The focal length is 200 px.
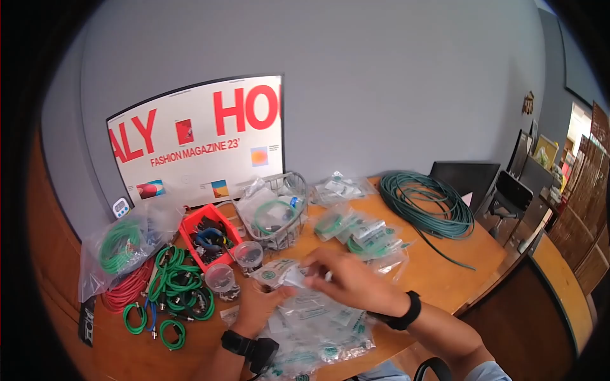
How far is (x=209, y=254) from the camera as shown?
388 millimetres

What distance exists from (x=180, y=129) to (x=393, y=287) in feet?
2.039

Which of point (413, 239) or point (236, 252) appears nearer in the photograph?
point (236, 252)

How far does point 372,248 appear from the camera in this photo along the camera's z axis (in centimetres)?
42.6

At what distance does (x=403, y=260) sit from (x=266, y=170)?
478 millimetres

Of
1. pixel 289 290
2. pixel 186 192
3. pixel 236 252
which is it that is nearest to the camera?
pixel 289 290

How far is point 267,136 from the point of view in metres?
0.537

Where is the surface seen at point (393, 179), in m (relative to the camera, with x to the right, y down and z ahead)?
(0.282, -0.096, 0.763)

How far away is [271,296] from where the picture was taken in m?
0.287

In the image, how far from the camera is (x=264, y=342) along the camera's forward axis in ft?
0.853

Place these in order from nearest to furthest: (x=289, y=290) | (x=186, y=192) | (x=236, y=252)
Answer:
(x=289, y=290)
(x=236, y=252)
(x=186, y=192)

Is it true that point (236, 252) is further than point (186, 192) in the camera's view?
No

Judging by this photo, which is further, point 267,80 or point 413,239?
point 413,239

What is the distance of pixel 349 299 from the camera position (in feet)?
0.829

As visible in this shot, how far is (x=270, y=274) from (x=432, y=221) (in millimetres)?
536

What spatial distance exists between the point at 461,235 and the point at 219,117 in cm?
85.6

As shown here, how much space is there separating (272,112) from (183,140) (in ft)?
0.899

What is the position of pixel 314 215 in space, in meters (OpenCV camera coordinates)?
(-0.030, 0.036, 0.591)

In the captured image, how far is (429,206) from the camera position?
2.248 ft

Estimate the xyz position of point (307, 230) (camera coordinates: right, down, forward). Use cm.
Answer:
(-4.6, 7.5, 54.2)

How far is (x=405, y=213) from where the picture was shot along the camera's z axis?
60.5 cm

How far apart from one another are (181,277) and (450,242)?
763 mm

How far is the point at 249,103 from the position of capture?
1.506 ft
